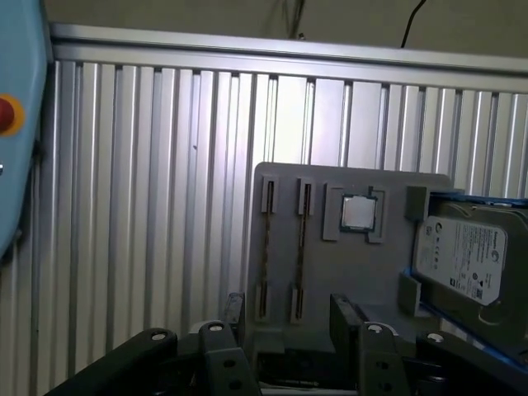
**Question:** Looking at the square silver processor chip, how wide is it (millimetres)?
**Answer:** 35 mm

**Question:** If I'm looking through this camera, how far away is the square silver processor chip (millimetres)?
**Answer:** 329 mm

